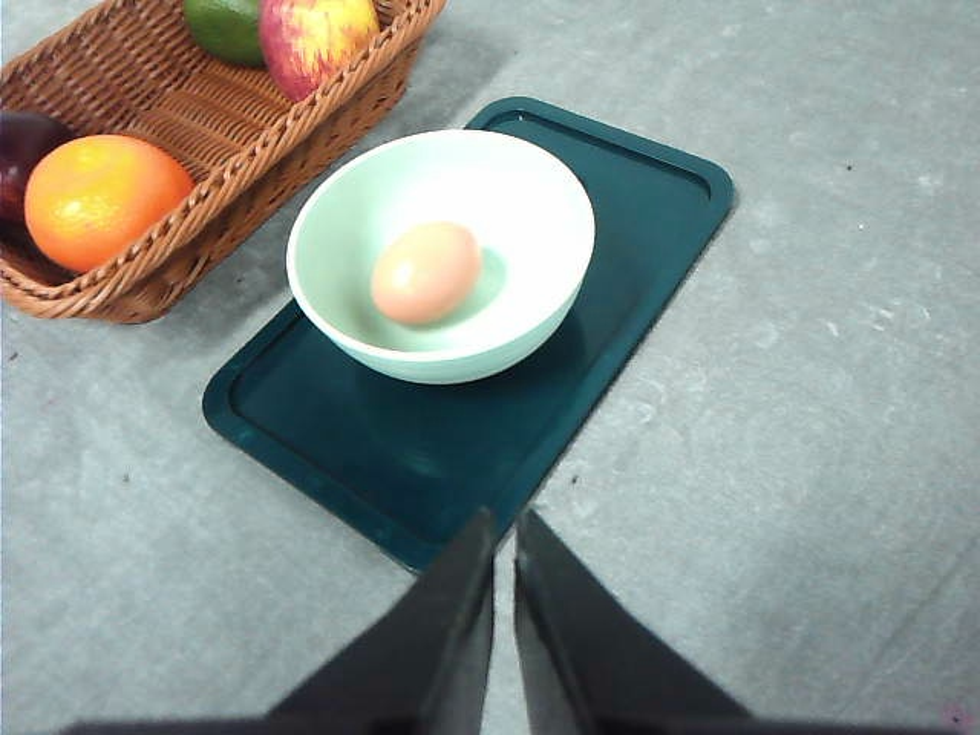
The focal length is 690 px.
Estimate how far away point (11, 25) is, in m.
0.54
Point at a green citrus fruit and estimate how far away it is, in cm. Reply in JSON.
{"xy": [222, 26], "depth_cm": 43.0}
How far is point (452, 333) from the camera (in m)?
0.34
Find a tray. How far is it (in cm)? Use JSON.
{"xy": [400, 458], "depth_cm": 31.1}
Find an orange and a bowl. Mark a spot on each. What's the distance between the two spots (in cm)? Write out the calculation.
Orange: pixel (100, 190), depth ~ 32.7 cm
Bowl: pixel (495, 184), depth ~ 34.2 cm
Offset across the image ~ 18.5 cm
Depth offset = 34.2 - 32.7 = 1.5 cm
Total distance = sqrt(offset across the image**2 + depth offset**2) = sqrt(18.5**2 + 1.5**2) = 18.6 cm
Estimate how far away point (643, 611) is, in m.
0.27
